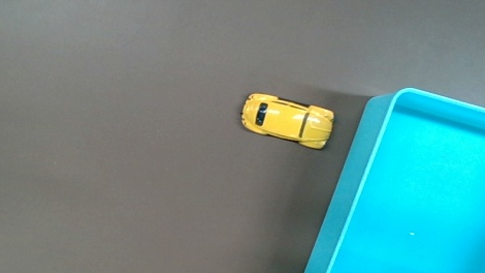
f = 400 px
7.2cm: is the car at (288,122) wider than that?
no

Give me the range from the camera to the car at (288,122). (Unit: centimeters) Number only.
45.6

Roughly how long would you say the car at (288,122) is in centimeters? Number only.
10.9

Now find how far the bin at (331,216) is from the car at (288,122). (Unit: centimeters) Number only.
12.1

